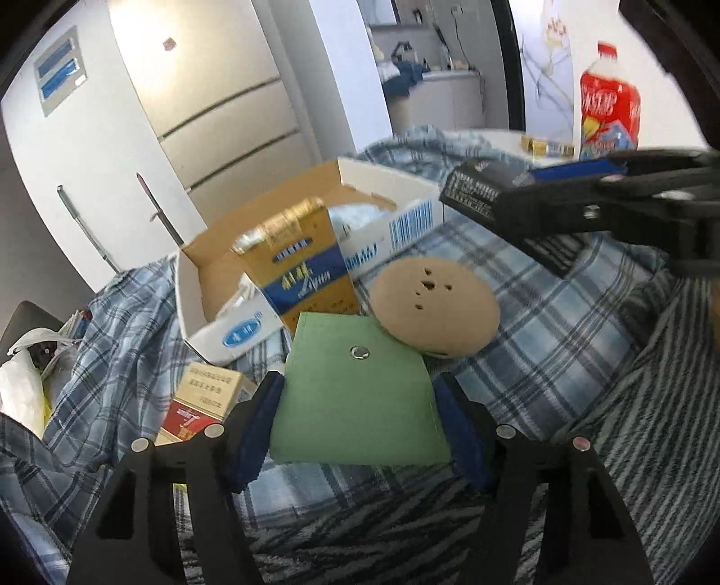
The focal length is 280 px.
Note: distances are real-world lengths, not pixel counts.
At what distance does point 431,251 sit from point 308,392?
6.37 inches

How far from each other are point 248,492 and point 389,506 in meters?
0.085

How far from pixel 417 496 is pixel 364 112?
4.634 ft

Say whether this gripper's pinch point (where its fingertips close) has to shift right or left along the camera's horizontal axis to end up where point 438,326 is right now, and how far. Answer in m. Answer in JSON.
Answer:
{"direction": "right", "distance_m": 0.040}

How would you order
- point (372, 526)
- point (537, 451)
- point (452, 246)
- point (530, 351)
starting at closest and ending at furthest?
point (537, 451) < point (372, 526) < point (530, 351) < point (452, 246)

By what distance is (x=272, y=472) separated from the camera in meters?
0.133

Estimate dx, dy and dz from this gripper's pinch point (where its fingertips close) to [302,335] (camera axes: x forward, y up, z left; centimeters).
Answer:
(1.5, 1.8, 3.0)

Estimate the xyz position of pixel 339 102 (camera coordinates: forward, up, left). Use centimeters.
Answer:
(103.9, 93.5, 9.4)

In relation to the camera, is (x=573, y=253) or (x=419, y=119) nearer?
(x=573, y=253)

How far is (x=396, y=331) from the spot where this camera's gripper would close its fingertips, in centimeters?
3.0

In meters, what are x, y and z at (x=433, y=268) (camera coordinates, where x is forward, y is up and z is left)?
(0.161, 0.021, -0.044)

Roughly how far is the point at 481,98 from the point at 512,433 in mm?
1993

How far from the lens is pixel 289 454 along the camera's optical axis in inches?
3.58

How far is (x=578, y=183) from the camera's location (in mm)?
61

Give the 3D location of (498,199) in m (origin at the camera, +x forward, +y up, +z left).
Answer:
(0.086, 0.038, -0.050)

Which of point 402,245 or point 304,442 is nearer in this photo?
point 304,442

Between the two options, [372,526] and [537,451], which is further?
[372,526]

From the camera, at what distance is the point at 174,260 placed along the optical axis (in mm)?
344

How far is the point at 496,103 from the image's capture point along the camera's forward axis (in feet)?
4.408

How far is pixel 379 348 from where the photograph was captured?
141mm

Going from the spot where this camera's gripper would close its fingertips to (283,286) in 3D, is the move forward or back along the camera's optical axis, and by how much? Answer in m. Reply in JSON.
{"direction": "forward", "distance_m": 0.028}

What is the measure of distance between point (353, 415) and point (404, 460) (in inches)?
1.13

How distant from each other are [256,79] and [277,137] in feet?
0.893

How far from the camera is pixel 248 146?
34.57 inches

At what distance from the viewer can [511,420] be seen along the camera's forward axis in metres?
0.121

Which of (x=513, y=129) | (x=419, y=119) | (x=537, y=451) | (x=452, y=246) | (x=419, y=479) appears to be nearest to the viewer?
(x=537, y=451)

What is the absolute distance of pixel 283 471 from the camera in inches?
5.19
